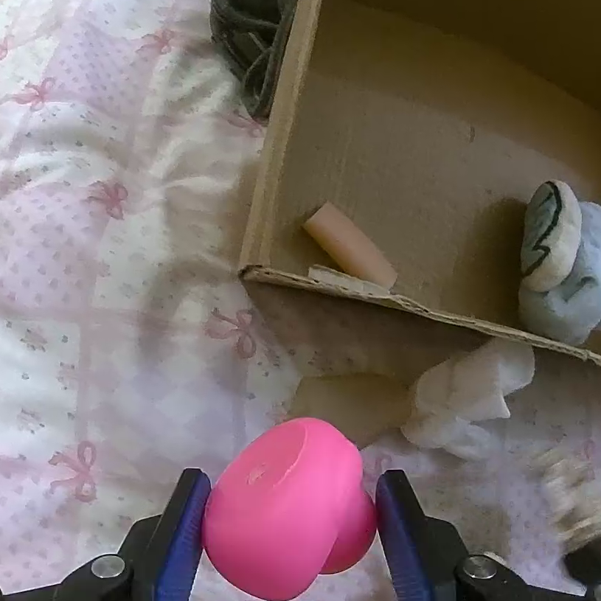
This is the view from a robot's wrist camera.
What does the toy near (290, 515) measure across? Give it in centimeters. about 4.1 cm
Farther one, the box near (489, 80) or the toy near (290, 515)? the box
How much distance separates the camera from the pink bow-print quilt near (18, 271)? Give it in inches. about 6.7 in
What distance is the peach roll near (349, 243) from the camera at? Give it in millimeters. about 206 mm
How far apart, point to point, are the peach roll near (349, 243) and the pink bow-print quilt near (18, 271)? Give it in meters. about 0.152 m
